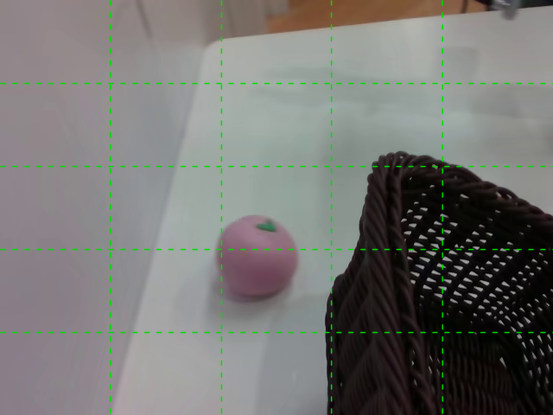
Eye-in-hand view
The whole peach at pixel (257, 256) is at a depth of 39.1cm.
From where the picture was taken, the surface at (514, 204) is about 30.0cm away.
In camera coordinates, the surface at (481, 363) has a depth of 34.1cm.
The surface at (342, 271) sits 43.0cm from the camera.
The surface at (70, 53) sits 36.0cm from the camera.
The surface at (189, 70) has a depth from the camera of 63.5cm.
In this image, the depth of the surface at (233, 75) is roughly 65.9cm.
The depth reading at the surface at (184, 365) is 38.9cm.
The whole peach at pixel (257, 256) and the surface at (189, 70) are 32.9cm apart.
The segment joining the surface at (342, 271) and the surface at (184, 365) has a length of 14.4cm.
